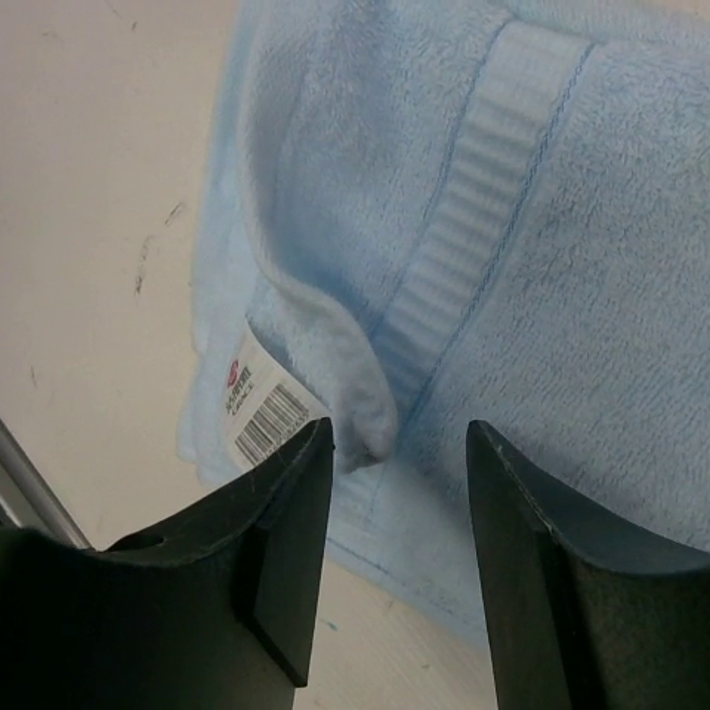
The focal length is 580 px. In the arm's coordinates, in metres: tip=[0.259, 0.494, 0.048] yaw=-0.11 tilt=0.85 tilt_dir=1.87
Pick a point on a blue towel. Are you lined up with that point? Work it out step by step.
Blue towel: at (567, 222)
Where the gripper would land, going straight down: (433, 416)
Offset right in the picture ≈ 0.037 m
Offset up in the picture ≈ 0.054 m
Picture right, in the arm's axes = (cos(yaw), sin(yaw)) = (cos(-0.11), sin(-0.11)) = (0.994, -0.110)
Picture up, in the arm's axes = (-sin(yaw), cos(yaw)) = (0.110, 0.994)
Move = offset right · picture right + offset up · picture up = 0.037 · (0.994, -0.110) + 0.054 · (0.110, 0.994) = (0.043, 0.050) m
Target = tip + move = (0.259, 0.494) + (0.043, 0.050) = (0.302, 0.544) m
Distance to move = √(0.043² + 0.050²) = 0.066 m
Lined up (within 0.02 m)? 0.066 ≥ 0.02, so no
